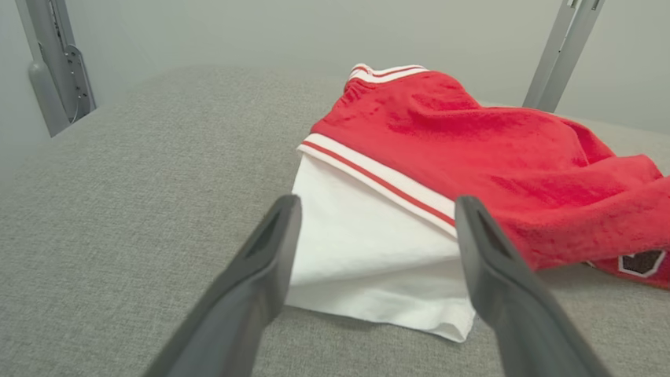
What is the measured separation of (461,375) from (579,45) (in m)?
0.769

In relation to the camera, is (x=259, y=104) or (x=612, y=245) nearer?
(x=612, y=245)

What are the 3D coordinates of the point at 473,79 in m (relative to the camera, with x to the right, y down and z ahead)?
(0.287, -0.227, 0.777)

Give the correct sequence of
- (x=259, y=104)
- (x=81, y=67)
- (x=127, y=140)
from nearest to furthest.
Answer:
(x=127, y=140), (x=259, y=104), (x=81, y=67)

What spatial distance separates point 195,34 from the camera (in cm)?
80.3

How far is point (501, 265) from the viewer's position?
0.077 meters

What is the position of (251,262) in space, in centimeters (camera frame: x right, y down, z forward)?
(-1.7, 1.5, 8.2)

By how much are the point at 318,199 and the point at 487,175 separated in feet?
0.338

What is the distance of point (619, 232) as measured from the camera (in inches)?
8.08

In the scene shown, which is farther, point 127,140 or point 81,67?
point 81,67

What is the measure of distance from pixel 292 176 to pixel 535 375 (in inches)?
9.96

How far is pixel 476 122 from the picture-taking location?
0.854 feet

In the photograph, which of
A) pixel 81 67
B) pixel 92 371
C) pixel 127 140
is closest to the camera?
pixel 92 371

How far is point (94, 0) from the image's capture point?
2.572 ft

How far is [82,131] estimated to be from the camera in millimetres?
357

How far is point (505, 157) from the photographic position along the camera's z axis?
24.5 centimetres

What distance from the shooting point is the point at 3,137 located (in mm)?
666

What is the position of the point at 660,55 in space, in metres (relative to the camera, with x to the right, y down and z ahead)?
(0.648, -0.267, 0.701)

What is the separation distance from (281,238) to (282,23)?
2.513 ft

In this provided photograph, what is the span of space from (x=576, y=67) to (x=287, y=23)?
59.0cm

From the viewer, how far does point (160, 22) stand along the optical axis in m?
0.797

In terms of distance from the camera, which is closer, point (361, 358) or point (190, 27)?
point (361, 358)

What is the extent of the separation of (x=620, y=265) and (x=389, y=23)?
0.635 m
